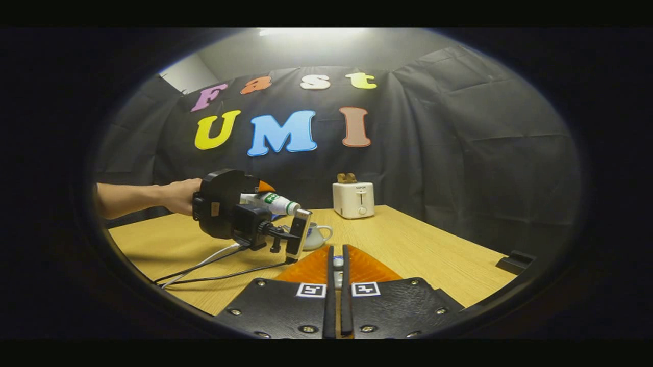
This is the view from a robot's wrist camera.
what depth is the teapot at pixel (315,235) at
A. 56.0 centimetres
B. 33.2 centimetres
B. 33.2 centimetres
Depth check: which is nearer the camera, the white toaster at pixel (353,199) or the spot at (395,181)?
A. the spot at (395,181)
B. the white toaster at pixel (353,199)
B. the white toaster at pixel (353,199)
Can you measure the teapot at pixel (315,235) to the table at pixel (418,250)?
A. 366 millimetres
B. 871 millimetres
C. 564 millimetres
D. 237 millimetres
D. 237 millimetres
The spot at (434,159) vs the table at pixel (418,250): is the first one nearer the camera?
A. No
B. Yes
A. No
